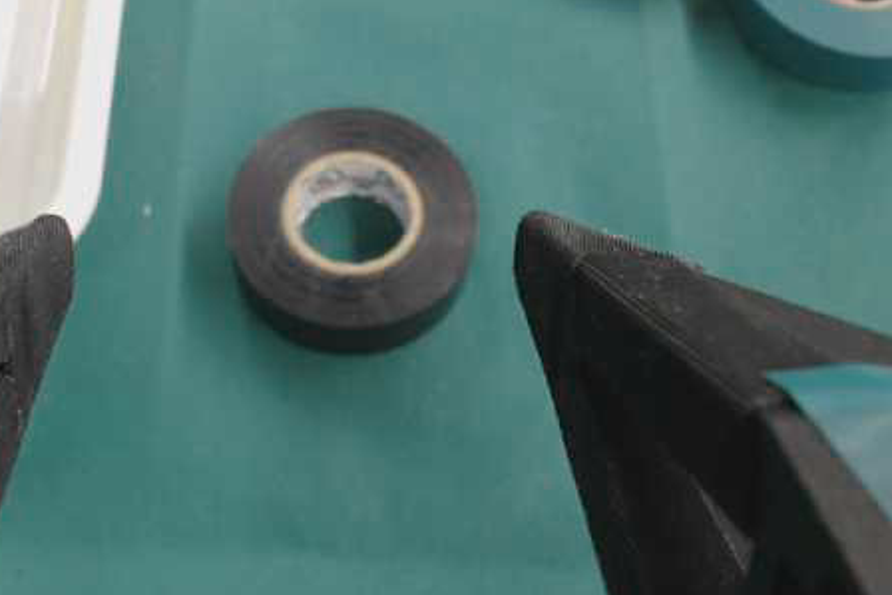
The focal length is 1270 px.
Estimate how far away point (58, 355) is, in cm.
33.6
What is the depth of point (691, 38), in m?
0.383
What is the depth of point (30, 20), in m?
0.390
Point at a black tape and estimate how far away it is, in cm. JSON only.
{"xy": [331, 307], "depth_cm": 32.2}
